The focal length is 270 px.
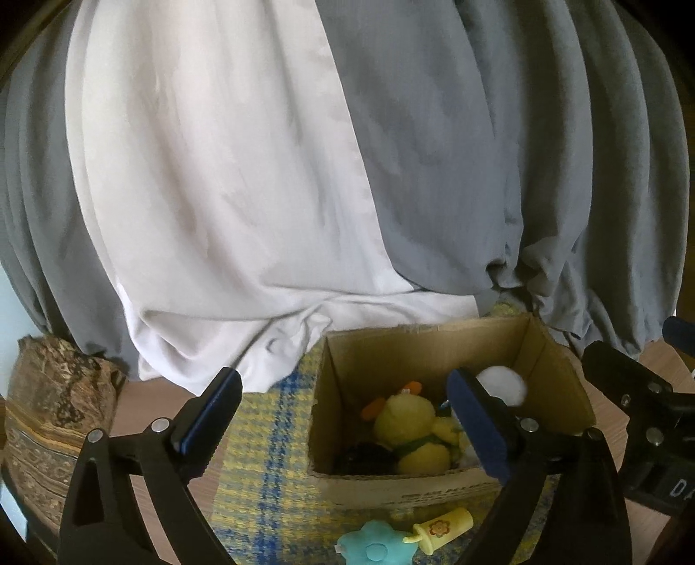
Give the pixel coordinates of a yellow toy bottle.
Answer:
(442,524)

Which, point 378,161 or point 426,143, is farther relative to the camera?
point 378,161

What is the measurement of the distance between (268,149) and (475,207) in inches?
10.33

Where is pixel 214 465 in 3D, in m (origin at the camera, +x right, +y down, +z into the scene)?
(-0.184, 0.239, 0.288)

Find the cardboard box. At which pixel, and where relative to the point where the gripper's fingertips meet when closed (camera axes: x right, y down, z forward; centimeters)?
[442,483], offset (7.1, 10.1, 1.9)

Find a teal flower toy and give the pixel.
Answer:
(375,545)

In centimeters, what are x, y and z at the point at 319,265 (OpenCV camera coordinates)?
(-3.5, -4.1, 36.4)

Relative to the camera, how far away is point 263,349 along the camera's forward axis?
1.307 feet

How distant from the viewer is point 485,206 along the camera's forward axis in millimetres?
300

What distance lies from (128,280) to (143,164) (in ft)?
0.449

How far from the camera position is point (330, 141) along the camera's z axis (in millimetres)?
323

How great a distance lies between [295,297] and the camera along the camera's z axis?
16.47 inches

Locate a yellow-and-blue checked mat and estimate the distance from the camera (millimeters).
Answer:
(256, 460), 294 millimeters

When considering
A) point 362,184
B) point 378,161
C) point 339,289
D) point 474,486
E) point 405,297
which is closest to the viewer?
point 474,486

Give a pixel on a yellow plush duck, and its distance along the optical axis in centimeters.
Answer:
[413,430], 25.0 centimeters

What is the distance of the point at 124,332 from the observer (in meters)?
0.466

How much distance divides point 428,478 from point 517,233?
375 millimetres

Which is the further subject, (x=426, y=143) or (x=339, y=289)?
(x=339, y=289)

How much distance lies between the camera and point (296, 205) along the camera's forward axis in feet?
0.992

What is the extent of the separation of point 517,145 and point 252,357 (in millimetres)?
554

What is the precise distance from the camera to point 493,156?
255mm

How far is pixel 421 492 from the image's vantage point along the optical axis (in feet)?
0.542
